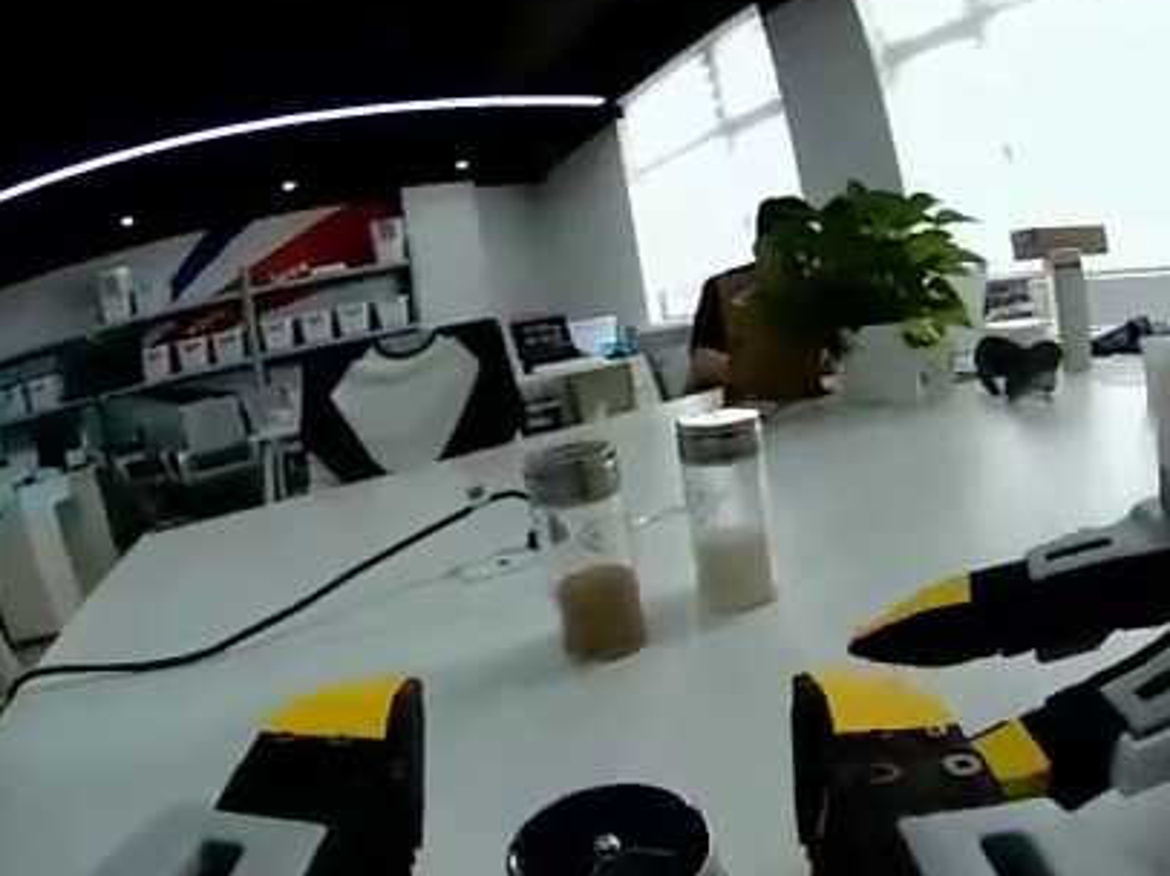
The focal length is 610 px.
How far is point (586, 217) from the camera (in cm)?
494.2
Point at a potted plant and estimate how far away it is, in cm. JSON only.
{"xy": [865, 272], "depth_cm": 88.0}
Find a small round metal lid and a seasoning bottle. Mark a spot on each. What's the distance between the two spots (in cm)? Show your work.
Small round metal lid: pixel (724, 433), depth ≈ 35.4 cm
Seasoning bottle: pixel (583, 540), depth ≈ 32.6 cm
Gap across the image ≈ 10.0 cm
Depth gap = 35.4 - 32.6 = 2.8 cm
Distance = sqrt(gap across the image^2 + depth gap^2) = sqrt(10.0^2 + 2.8^2) = 10.4 cm
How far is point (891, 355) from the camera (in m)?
0.883
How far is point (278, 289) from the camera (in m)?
4.377
